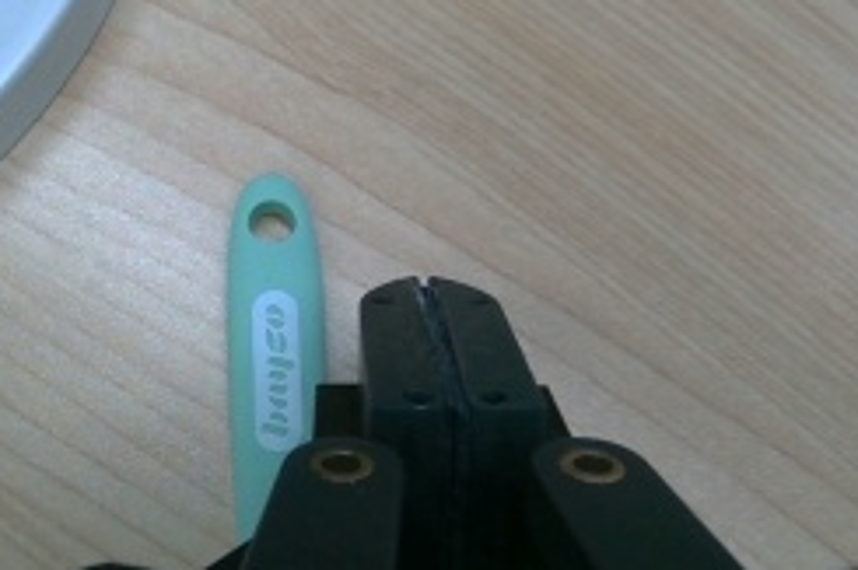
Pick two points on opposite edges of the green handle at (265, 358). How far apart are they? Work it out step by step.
Actual size ≈ 1.5 cm
Endpoints: (229, 358), (323, 358)
Size in the image = 323 - 229 = 94 px
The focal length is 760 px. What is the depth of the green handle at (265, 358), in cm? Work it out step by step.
Depth = focal length · actual size / size in the image = 760 · 1.5 / 94 = 12.1 cm
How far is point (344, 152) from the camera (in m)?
0.136
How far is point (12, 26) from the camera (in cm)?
12.6
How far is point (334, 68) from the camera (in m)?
0.141
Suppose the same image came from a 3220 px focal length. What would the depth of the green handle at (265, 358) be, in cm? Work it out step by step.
Depth = focal length · actual size / size in the image = 3220 · 1.5 / 94 = 51.4 cm
